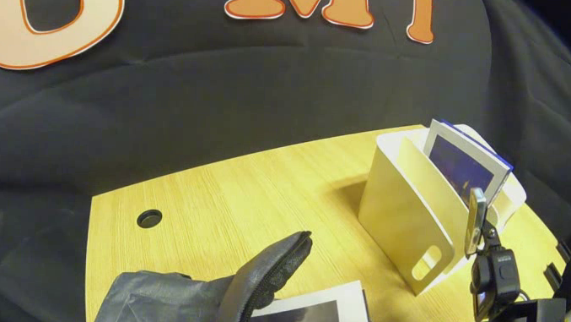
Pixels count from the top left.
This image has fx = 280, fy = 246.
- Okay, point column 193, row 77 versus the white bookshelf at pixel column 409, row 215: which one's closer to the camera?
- the white bookshelf at pixel column 409, row 215
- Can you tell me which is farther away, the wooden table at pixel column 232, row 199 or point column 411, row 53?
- point column 411, row 53
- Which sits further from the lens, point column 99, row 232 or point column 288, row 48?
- point column 288, row 48
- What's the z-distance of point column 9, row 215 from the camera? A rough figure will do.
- 17 inches
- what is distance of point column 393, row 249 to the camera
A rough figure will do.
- 19 inches
